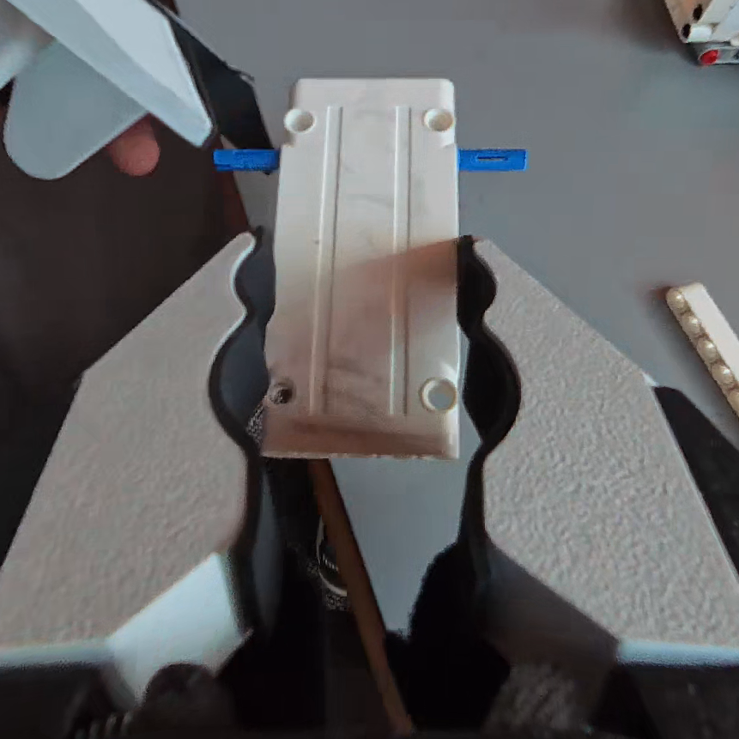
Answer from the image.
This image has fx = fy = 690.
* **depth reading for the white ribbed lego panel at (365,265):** 145 millimetres.
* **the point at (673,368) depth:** 192 millimetres.
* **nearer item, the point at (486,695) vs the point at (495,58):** The point at (486,695).
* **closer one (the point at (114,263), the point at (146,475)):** The point at (146,475).
